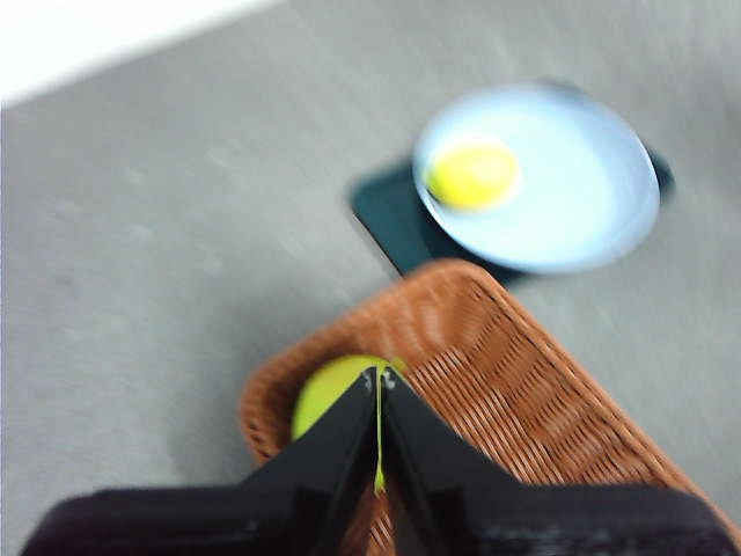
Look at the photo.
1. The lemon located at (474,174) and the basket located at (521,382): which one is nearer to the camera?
basket
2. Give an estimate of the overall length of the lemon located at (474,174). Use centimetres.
8.1
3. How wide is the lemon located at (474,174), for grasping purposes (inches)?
2.2
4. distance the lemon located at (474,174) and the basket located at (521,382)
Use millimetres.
179
